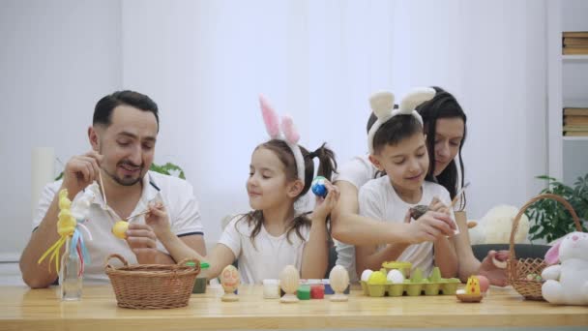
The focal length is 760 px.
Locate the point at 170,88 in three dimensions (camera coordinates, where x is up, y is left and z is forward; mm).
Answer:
(399, 640, 3961)

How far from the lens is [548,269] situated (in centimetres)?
174

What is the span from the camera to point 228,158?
397 cm

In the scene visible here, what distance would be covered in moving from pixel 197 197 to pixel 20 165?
939 millimetres

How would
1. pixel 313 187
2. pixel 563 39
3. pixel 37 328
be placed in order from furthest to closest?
pixel 563 39 > pixel 313 187 > pixel 37 328

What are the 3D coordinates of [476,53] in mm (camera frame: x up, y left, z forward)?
(594, -969, 4059)

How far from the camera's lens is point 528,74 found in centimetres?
407

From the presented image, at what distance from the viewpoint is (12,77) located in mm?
3994

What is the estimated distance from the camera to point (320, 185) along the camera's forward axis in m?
2.17

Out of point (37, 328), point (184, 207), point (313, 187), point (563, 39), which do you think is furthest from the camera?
point (563, 39)

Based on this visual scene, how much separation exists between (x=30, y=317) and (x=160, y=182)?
3.77 feet

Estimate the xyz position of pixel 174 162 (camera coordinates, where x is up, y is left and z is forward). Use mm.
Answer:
(18, 620, 3961)

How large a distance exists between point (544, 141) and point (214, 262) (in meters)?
2.33

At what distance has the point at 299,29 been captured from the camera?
13.1 ft

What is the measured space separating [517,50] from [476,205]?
2.80 feet

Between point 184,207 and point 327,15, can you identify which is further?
point 327,15

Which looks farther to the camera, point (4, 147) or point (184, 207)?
point (4, 147)

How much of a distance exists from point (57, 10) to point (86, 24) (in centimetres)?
17

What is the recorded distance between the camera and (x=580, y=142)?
423 cm

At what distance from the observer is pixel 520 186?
4043 mm

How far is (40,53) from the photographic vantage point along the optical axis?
4.02 m

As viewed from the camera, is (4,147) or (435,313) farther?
(4,147)

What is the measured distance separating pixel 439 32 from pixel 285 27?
815mm
